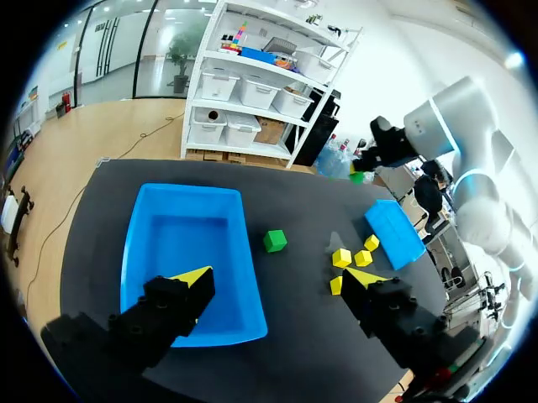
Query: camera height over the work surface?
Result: ~280 millimeters.
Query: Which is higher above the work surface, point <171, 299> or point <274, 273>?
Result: Point <171, 299>.
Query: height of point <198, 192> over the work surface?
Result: ~67 millimeters.
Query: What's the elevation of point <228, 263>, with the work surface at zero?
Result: ~0 millimeters.
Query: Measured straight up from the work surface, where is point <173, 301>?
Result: ~192 millimeters.
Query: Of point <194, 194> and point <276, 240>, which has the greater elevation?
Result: Point <194, 194>.
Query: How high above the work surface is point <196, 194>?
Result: ~63 millimeters.
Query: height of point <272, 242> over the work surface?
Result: ~26 millimeters.
